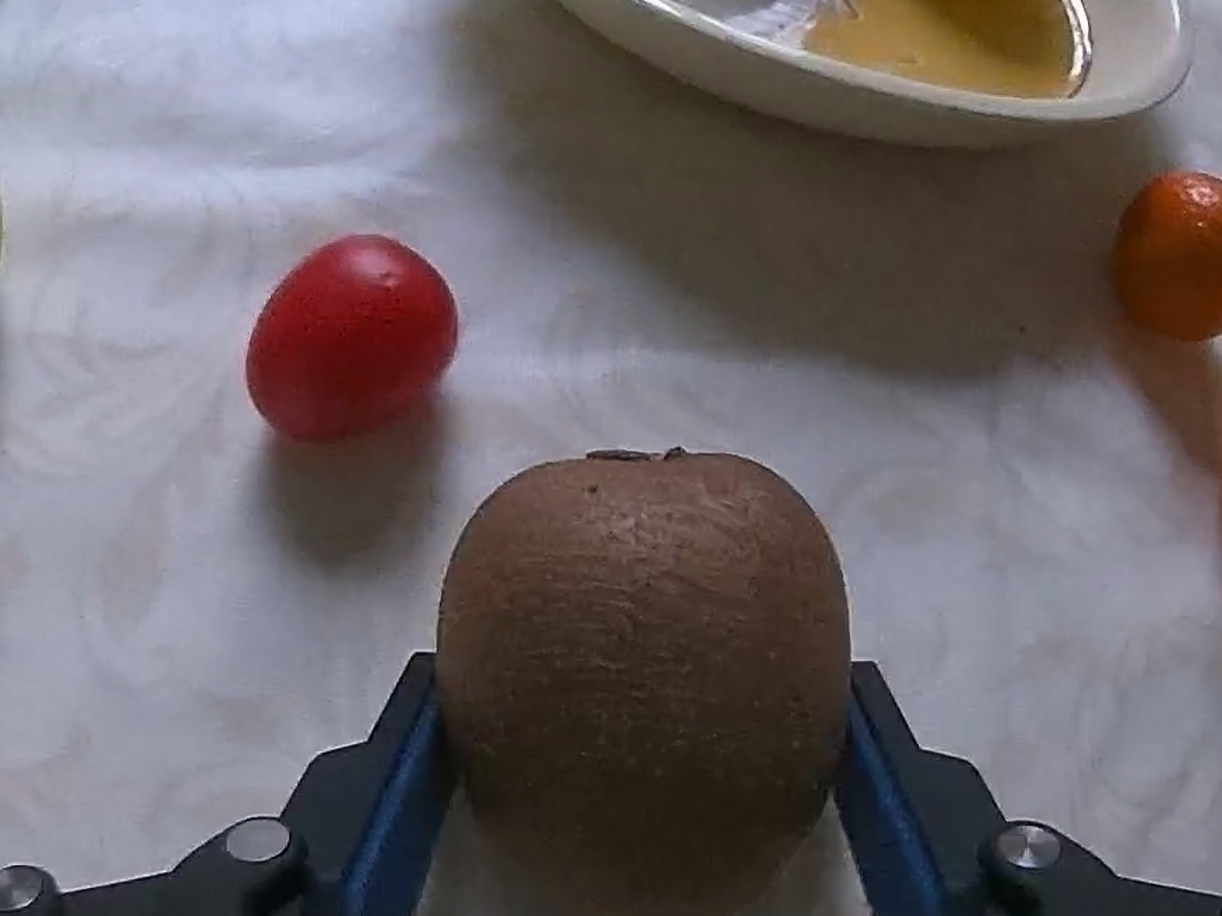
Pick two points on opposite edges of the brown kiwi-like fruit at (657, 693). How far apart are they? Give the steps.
True size ≈ 5.0 cm
Edges: (439, 693), (847, 693)
Size in pixels = 847 - 439 = 408 px
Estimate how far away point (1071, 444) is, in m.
0.158
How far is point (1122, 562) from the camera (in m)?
0.150
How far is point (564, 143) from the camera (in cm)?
16.8
